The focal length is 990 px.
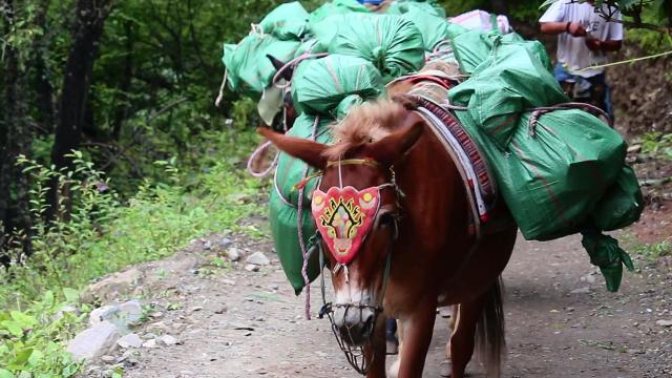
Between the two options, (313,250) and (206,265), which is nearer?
(313,250)

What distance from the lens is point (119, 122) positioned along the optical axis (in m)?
17.3

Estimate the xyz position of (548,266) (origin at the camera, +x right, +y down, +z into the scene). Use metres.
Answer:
(1.93, 0.70, 8.94)

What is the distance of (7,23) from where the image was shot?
12.1 meters

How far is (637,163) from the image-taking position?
1136cm

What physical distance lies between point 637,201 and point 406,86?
1351 mm

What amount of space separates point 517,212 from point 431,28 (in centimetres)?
271

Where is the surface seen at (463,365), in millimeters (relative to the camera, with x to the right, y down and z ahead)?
(729, 1012, 5642)

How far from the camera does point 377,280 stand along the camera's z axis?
4131mm

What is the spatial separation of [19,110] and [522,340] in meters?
8.11

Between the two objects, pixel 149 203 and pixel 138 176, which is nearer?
pixel 149 203

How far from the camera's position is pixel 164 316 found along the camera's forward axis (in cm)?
714

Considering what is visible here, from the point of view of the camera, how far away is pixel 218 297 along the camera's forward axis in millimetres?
7786

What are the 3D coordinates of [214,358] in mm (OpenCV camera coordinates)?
(-793, 1109, 6448)

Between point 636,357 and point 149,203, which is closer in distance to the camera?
point 636,357

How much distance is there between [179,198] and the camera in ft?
36.7

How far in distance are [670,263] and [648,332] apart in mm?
1609

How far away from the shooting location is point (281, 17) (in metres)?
9.27

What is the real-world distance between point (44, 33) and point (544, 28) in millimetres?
7266

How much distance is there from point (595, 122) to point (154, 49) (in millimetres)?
13232

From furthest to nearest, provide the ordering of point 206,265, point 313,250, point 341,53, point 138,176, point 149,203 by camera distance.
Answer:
point 138,176 → point 149,203 → point 206,265 → point 341,53 → point 313,250

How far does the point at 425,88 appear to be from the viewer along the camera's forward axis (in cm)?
524

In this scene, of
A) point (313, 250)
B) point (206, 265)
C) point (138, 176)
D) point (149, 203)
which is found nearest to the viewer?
point (313, 250)
